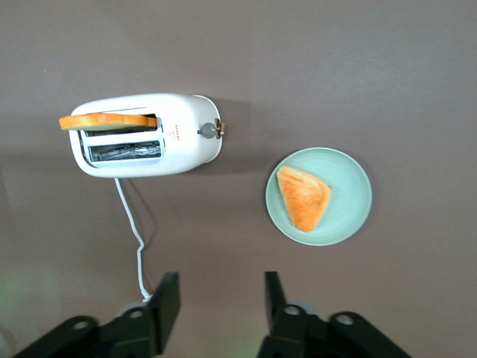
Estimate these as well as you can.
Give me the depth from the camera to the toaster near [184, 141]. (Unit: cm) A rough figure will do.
43 cm
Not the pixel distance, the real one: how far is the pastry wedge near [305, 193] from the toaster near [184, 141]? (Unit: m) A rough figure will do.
0.24 m
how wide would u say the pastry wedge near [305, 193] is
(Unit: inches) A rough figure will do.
4 in
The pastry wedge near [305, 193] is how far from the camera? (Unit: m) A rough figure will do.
0.53 m
